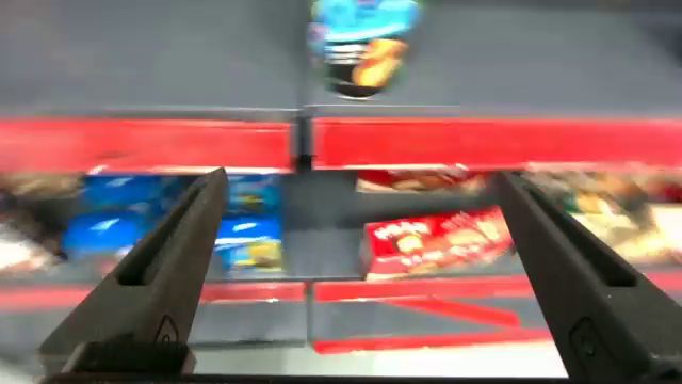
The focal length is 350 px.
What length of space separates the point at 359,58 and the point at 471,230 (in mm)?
370

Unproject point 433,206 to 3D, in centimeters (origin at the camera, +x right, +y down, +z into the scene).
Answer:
(16.6, 2.7, 61.5)

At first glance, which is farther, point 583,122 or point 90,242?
point 90,242

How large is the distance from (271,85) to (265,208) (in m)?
0.308

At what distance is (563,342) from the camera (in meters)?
0.086

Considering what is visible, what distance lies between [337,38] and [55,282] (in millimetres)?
596

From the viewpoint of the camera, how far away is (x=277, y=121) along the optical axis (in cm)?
24.3

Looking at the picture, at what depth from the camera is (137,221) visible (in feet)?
1.602

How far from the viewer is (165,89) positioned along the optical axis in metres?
0.252

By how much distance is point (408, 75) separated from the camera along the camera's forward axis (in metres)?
0.263

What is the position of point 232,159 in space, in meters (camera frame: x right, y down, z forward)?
(-0.079, -0.023, 0.257)

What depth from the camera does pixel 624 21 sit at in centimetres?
31.5

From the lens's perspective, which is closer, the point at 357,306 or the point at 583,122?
the point at 583,122

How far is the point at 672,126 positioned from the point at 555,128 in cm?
9.1

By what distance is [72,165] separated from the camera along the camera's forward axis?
9.99 inches

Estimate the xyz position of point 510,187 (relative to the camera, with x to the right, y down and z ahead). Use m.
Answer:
(0.056, -0.001, 0.113)

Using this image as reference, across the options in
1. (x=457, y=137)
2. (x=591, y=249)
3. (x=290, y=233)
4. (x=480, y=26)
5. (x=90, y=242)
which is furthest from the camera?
(x=290, y=233)

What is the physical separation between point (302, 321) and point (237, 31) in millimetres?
549

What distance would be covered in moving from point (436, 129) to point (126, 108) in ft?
0.714

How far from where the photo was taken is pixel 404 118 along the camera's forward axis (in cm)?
24.0

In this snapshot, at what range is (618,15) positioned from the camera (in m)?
0.319

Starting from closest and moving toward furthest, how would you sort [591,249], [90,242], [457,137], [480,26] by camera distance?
[591,249]
[457,137]
[480,26]
[90,242]

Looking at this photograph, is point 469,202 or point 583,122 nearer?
point 583,122
